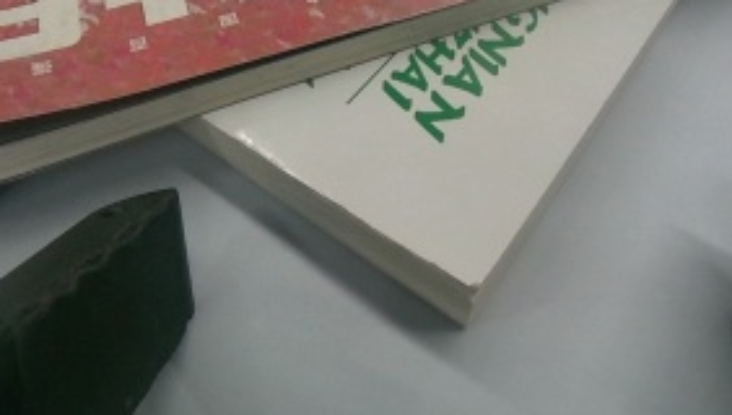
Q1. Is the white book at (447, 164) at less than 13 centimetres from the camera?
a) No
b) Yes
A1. b

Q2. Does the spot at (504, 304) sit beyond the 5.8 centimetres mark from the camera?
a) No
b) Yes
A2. b

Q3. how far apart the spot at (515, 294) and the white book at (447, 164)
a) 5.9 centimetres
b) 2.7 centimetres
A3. b

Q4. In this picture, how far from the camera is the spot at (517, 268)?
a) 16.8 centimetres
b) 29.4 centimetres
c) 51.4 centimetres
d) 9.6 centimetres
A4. d

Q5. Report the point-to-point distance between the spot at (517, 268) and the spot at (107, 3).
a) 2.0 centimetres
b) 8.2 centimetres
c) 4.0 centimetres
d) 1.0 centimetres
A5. b

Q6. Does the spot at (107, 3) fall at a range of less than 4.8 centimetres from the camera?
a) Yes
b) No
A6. b

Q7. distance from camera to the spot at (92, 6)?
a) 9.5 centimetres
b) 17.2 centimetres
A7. a

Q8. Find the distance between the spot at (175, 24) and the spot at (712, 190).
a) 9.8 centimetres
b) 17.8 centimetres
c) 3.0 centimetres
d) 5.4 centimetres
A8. a

